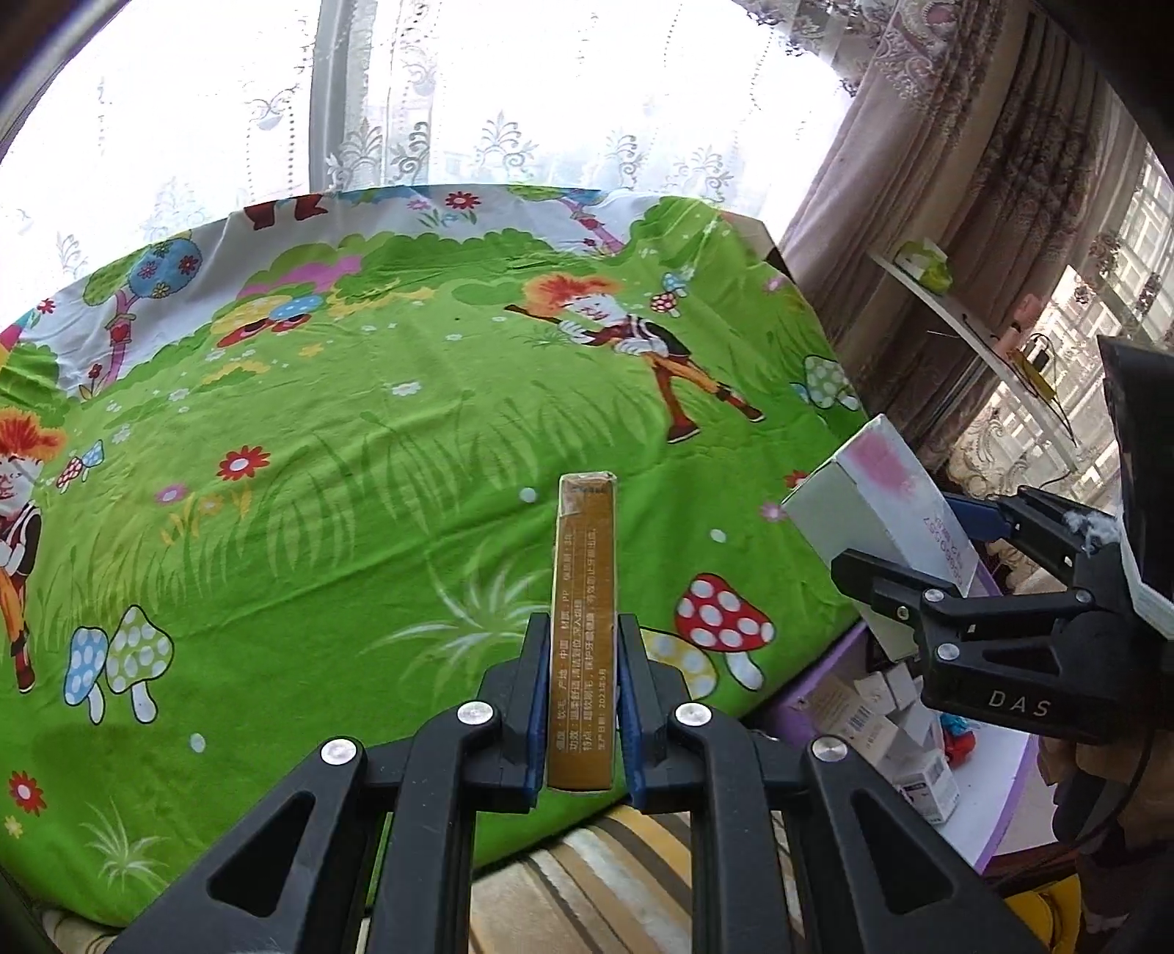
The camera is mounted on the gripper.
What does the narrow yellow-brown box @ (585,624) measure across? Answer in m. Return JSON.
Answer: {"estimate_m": 0.015}
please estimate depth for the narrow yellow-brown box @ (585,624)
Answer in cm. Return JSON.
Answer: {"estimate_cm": 10.1}
